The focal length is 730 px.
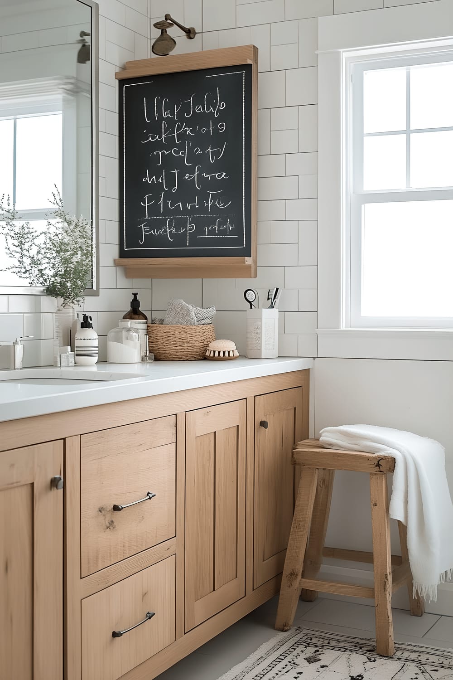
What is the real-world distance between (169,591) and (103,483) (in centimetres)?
51

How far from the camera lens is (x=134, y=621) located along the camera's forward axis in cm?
198

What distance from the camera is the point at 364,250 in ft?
10.2

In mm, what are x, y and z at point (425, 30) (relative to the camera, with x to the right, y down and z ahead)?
(789, -1228, 2889)

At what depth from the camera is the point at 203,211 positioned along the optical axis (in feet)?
10.3

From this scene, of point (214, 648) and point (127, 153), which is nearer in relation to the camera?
point (214, 648)

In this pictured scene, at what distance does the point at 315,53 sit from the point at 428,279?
41.8 inches

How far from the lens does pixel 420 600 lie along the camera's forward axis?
2.85 meters

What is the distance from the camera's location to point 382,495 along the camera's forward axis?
2531 mm

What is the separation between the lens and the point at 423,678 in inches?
91.7

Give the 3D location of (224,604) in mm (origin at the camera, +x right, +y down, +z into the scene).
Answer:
(-8, 895, 2459)

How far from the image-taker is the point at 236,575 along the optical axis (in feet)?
8.35

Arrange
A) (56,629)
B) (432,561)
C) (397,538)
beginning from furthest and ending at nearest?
(397,538)
(432,561)
(56,629)

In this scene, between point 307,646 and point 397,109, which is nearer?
point 307,646

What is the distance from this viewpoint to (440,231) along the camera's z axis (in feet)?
9.86

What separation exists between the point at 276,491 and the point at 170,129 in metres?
1.61

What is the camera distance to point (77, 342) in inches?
102

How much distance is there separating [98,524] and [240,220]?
163 cm

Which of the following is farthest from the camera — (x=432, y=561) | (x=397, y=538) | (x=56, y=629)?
(x=397, y=538)

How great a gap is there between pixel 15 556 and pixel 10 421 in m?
0.29

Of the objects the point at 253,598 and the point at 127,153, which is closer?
the point at 253,598

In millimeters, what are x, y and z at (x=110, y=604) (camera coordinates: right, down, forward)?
(-299, 685, 1882)

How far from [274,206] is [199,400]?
3.91 ft
